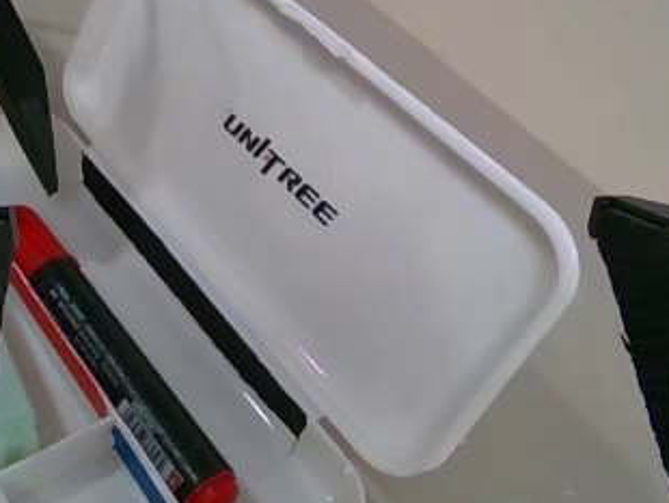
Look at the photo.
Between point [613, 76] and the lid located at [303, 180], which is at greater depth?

Point [613, 76] sits farther back.

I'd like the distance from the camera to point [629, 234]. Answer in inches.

Roughly 3.9 in from the viewpoint.

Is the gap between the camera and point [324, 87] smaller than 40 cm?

Yes.

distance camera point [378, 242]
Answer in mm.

Approximately 237 mm.

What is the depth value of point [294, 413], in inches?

That's 9.9 in.

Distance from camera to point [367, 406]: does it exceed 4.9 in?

Yes.

